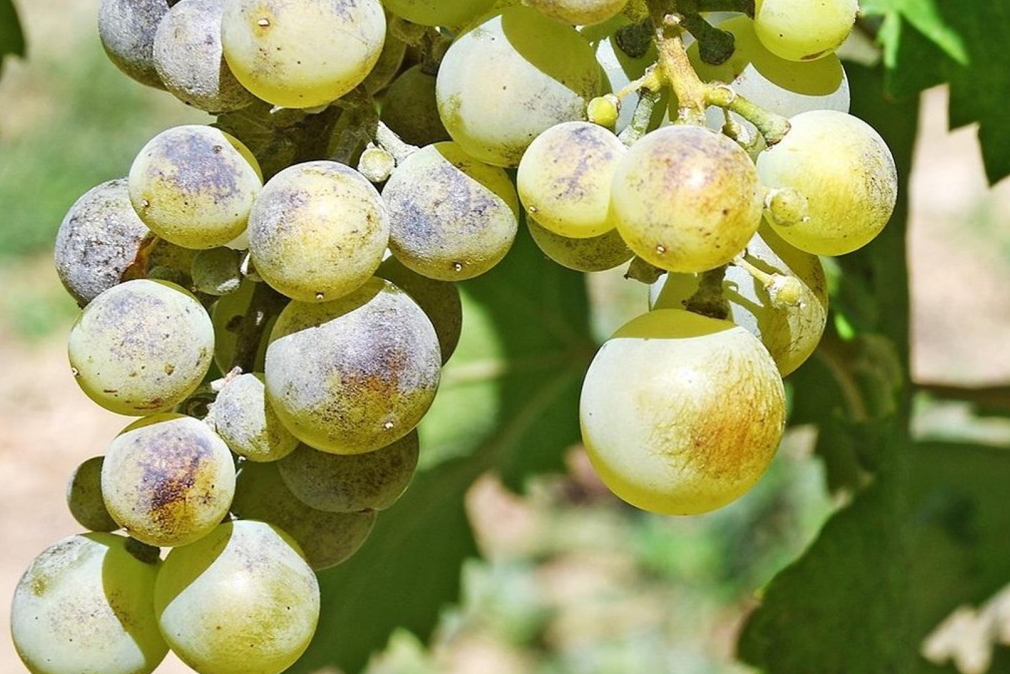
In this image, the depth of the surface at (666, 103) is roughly 22cm.
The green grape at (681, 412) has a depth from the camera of 21cm.
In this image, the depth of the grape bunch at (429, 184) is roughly 22cm.
